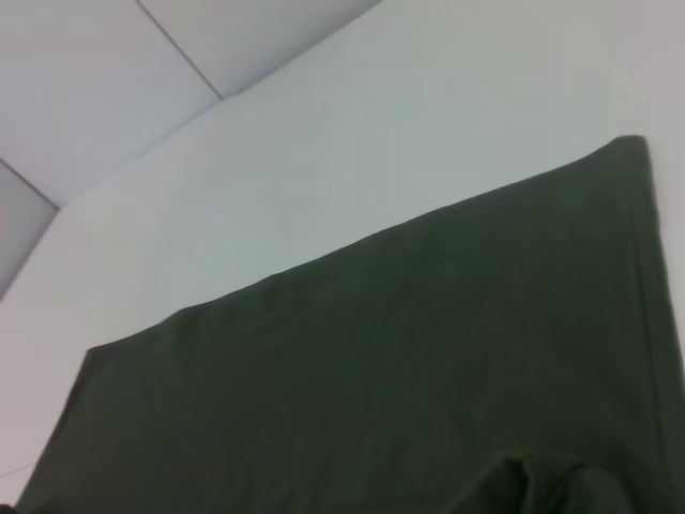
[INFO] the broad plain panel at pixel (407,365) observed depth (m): 0.362
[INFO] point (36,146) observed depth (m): 1.049
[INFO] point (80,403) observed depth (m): 0.587
